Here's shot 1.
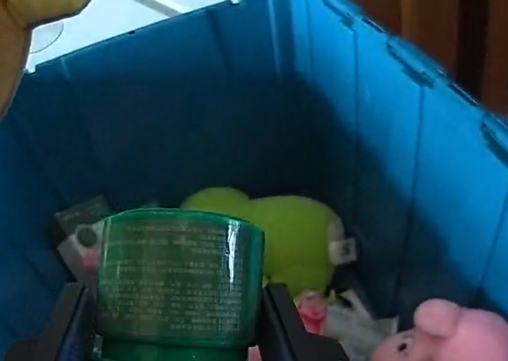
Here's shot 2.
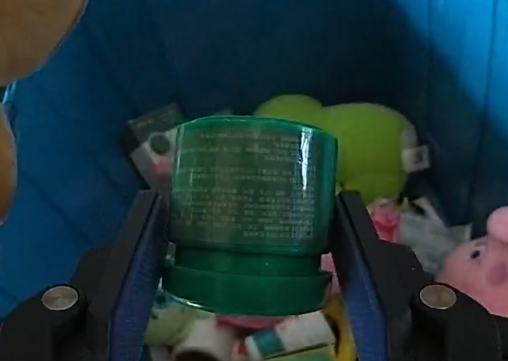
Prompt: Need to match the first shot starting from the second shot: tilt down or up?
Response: Up.

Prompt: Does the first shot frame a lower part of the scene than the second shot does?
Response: No.

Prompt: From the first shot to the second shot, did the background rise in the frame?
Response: Yes.

